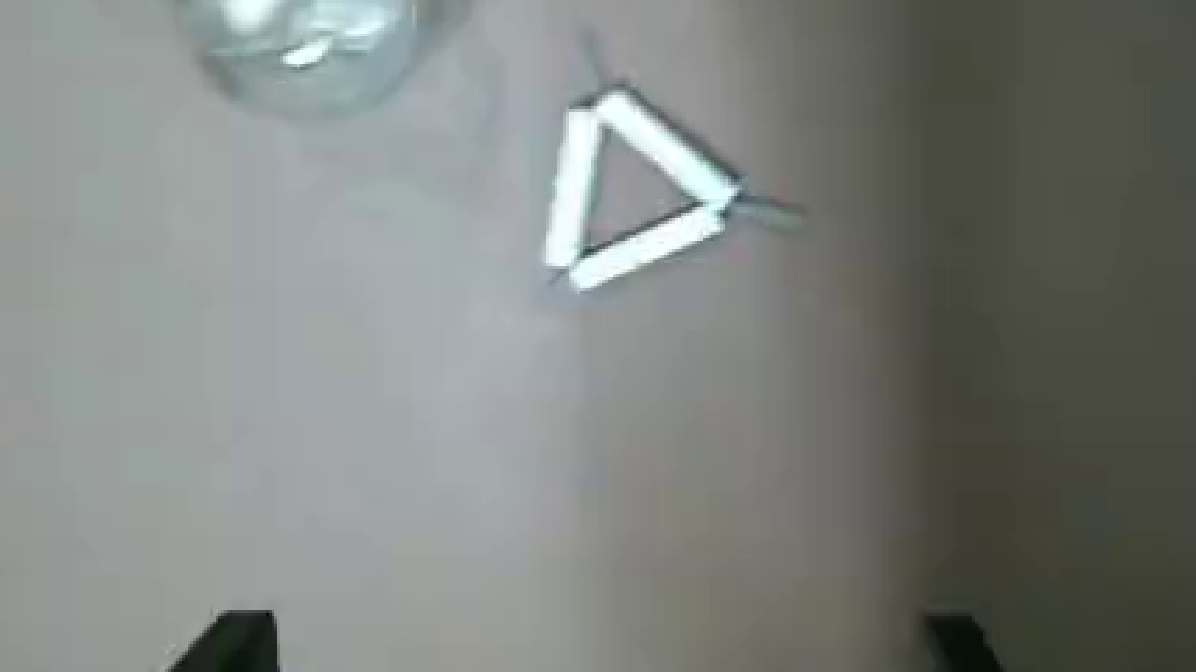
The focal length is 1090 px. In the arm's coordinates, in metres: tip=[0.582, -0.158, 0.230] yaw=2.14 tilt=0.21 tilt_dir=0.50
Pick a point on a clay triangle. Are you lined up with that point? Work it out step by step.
Clay triangle: pixel (628, 194)
Spot straight below the gripper: (659, 201)
Gap right in the image ≈ -0.011 m
Gap up in the image ≈ 0.002 m
Image right, in the arm's axes = (cos(yaw), sin(yaw)) = (cos(2.14), sin(2.14)) = (-0.539, 0.842)
Image up, in the arm's axes = (-sin(yaw), cos(yaw)) = (-0.842, -0.539)
Move = gap right * image right + gap up * image up = -0.011 * (-0.539, 0.842) + 0.002 * (-0.842, -0.539) = (0.004, -0.010) m
New position = tip + move = (0.582, -0.158) + (0.004, -0.010) = (0.586, -0.168) m
Distance to move = sqrt(0.004^2 + (-0.010)^2) = 0.011 m
Lined up (within 0.02 m)? 0.011 < 0.02, so yes
